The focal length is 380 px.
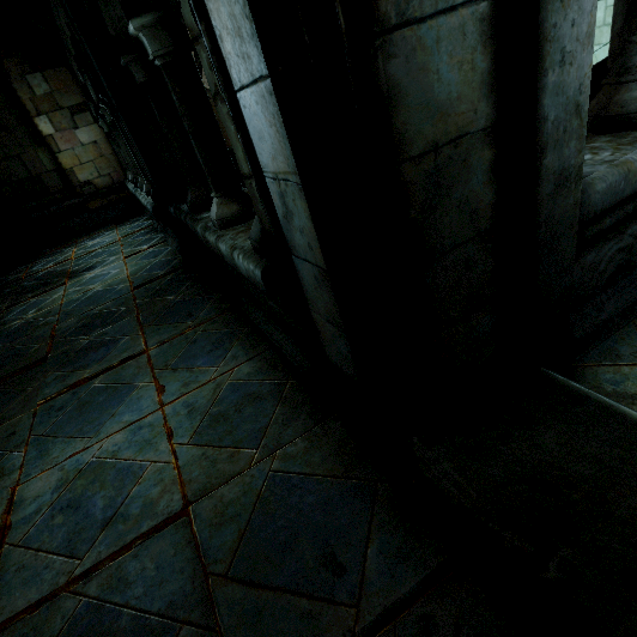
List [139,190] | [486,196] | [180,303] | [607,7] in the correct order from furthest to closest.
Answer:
[607,7] > [139,190] > [180,303] > [486,196]

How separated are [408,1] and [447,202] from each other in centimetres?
57

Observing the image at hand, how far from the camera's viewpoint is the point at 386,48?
1064 mm

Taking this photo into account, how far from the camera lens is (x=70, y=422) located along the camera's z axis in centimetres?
286

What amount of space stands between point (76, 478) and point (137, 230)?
7.07m

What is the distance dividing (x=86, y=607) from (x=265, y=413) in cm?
120

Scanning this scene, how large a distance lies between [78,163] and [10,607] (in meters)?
10.2

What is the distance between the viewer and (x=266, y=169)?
1648mm

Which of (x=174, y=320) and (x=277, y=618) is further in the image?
(x=174, y=320)

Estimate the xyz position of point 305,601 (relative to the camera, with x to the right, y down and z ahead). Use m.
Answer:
(-0.05, 1.05, 1.37)

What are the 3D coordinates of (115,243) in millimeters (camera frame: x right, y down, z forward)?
(-4279, -1550, 8067)

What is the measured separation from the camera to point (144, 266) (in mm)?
5740

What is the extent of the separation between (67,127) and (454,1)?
10.7 metres

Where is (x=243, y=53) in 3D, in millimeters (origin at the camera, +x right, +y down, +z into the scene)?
(-255, -890, 1326)

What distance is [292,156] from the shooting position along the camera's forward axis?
1366 millimetres

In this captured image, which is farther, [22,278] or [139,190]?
[22,278]

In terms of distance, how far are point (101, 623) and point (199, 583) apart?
17.2 inches

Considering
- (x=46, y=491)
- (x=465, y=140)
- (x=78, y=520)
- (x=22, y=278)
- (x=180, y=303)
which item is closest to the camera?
(x=465, y=140)

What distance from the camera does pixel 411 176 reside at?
1243mm

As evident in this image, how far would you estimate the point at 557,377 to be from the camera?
5.96 ft

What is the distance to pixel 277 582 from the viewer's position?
57.4 inches

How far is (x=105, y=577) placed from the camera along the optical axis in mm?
1726
